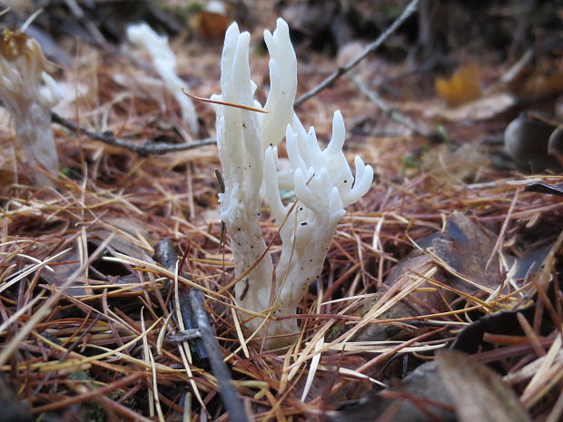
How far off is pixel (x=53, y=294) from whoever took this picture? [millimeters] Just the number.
112
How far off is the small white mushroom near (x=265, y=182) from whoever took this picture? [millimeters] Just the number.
112
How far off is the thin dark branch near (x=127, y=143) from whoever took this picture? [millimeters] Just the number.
156
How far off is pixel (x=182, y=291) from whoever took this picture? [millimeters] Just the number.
118
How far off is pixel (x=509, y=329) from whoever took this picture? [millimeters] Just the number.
99
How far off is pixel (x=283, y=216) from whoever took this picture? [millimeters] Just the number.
113
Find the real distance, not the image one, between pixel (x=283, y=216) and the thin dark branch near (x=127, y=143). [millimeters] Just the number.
65
